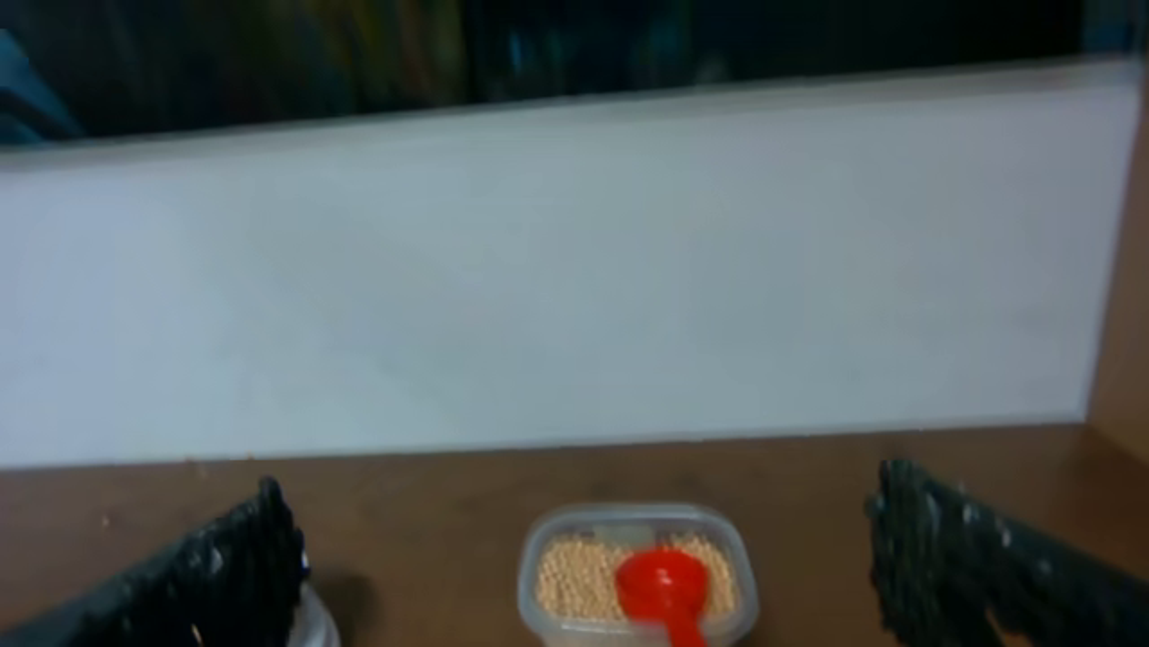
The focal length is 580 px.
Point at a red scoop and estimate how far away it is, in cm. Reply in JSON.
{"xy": [659, 577], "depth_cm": 41.1}
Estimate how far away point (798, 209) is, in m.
0.606
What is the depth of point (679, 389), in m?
0.675
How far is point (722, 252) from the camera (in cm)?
62.2
